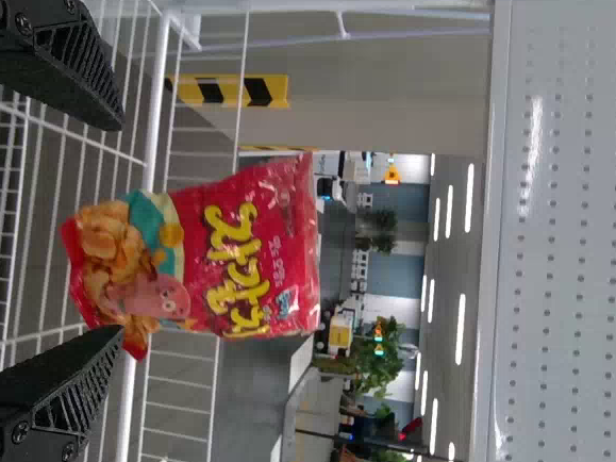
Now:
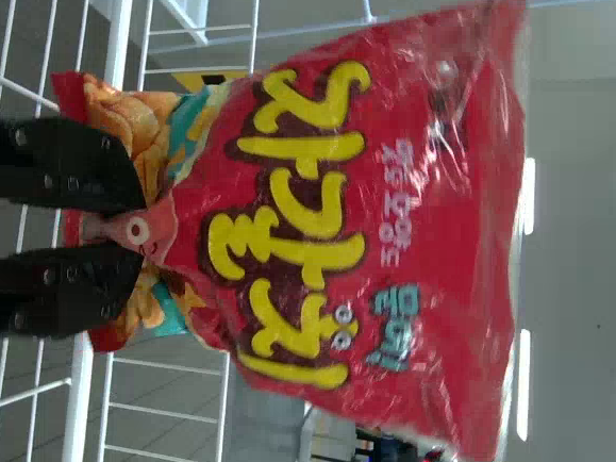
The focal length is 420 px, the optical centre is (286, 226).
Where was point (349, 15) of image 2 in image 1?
[324, 28]
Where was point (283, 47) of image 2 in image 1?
[265, 55]
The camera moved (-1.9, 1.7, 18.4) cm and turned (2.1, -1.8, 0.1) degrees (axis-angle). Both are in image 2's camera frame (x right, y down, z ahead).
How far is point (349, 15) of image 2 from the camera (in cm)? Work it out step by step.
Same point in image 1: (324, 28)
Lens distortion: small
With the camera's turn undone = (324, 28) rotated by (-2.1, 1.8, -0.1) degrees = (336, 46)
Parallax in y = 46 − 15 = 31 px
Pixels from centre = 46 − 226 = -180 px
Depth = (focal length × move down − pixels from centre × move ahead) ÷ parallax = (420 × 1.7 − (-180) × 18.4) ÷ 31 = (714 − (-3312)) ÷ 31 = 4026 ÷ 31 = 129.9 cm
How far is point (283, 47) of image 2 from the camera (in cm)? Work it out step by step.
Same point in image 1: (265, 55)
Lens distortion: small
With the camera's turn undone = (265, 55) rotated by (-2.1, 1.8, -0.1) degrees = (278, 73)
Parallax in y = 73 − 47 = 26 px
Pixels from centre = 73 − 226 = -153 px
Depth = (focal length × move down − pixels from centre × move ahead) ÷ parallax = (420 × 1.7 − (-153) × 18.4) ÷ 26 = (714 − (-2815.2)) ÷ 26 = 3529.2 ÷ 26 = 135.7 cm
